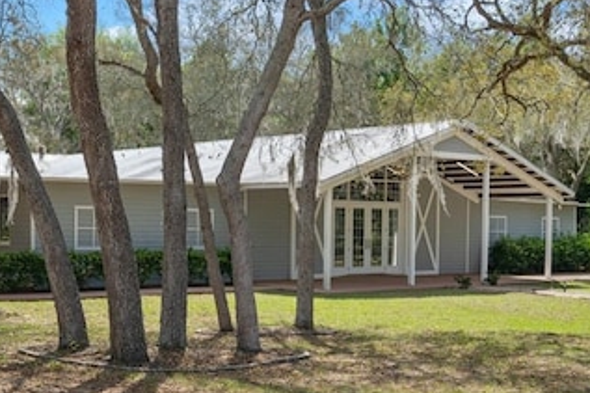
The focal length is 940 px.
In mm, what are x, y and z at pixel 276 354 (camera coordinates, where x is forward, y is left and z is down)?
(10529, 212, 1787)

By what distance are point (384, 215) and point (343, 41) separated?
11.1 m

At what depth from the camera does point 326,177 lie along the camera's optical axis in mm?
19487

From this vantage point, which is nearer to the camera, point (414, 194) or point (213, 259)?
point (213, 259)

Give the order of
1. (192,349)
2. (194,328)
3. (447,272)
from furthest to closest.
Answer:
(447,272) → (194,328) → (192,349)

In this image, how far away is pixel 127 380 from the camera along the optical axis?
28.3ft

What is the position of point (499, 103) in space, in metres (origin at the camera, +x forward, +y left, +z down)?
(13.34, -2.83, -1.29)

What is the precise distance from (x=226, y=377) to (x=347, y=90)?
572 centimetres

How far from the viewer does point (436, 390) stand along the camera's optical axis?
875 centimetres

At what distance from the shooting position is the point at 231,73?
1385 centimetres

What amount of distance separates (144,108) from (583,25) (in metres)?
14.3

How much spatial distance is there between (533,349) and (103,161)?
5.91 m

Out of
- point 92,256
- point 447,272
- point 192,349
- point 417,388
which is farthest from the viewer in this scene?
point 447,272

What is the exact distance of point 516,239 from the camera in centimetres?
2687

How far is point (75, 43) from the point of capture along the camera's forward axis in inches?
360

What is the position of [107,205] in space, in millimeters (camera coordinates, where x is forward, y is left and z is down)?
(9315, 1887, 92)

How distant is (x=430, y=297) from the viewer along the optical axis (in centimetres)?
1894

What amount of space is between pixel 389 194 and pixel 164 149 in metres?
15.2

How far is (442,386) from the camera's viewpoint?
8.97 meters

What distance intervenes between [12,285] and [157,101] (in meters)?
7.68

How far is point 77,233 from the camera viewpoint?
20.0 m

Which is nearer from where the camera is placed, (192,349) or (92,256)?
(192,349)
